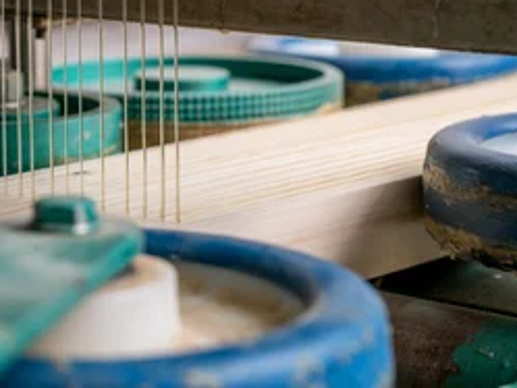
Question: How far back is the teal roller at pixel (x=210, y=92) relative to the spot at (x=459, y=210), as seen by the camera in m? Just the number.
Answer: 0.339

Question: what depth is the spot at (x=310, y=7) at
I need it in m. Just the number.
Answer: 0.854

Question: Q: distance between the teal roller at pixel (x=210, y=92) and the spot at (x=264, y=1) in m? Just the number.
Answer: 0.337

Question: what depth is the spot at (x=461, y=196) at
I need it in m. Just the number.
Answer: 0.861

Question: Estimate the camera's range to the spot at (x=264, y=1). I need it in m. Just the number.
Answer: 0.870

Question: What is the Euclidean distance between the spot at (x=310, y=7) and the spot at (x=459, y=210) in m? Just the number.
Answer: 0.096

